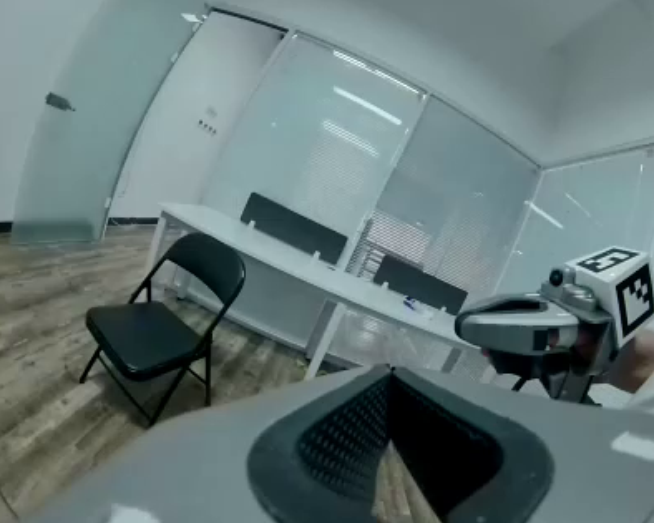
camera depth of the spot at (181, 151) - 2.959 m
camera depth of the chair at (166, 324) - 1.033 m
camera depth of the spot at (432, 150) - 1.727 m
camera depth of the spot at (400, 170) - 1.772 m
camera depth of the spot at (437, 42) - 1.566 m
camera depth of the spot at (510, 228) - 1.764 m
